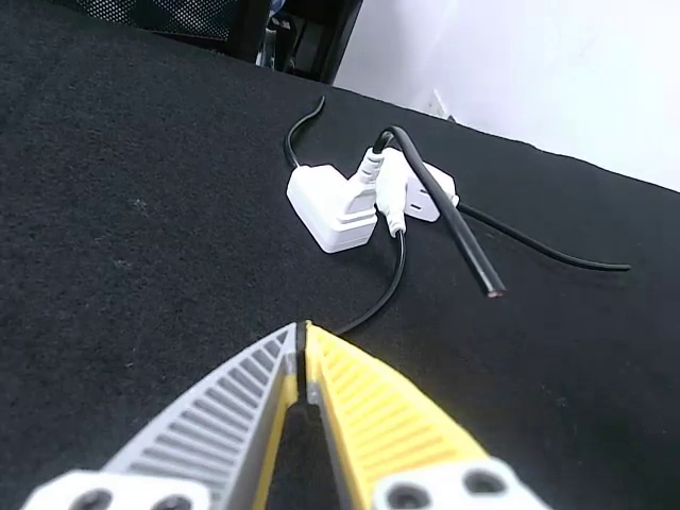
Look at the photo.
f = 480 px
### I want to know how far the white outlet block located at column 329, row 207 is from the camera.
About 9 inches from the camera.

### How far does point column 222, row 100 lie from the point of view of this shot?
It's 13 inches away.

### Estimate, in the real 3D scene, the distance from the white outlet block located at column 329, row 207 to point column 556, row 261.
The distance is about 7 inches.

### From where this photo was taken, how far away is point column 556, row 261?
Depth: 13 inches.

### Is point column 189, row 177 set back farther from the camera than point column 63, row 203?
yes

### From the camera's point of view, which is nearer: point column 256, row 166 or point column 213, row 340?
That would be point column 213, row 340.

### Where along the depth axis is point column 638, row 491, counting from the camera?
I'd say 8 inches.

